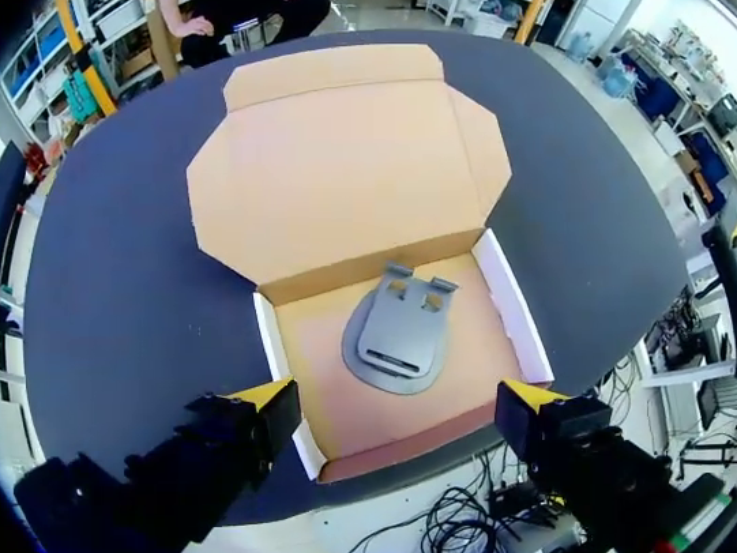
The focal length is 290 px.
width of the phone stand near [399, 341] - 8.2 centimetres
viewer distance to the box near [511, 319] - 23.0 centimetres
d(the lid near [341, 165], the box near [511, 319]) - 18.5 centimetres
